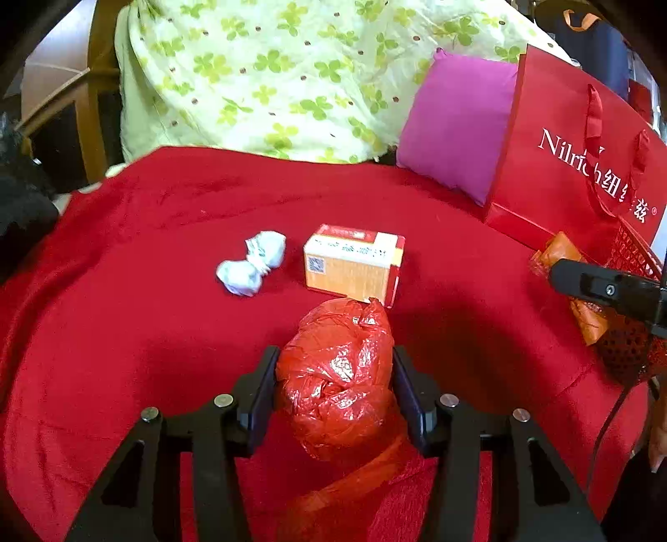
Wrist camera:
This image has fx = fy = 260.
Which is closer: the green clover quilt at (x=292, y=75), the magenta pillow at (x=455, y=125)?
magenta pillow
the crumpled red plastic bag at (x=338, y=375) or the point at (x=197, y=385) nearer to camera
crumpled red plastic bag at (x=338, y=375)
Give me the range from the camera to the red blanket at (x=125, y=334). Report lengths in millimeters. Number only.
187
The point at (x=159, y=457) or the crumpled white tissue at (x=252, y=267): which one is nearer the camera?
point at (x=159, y=457)
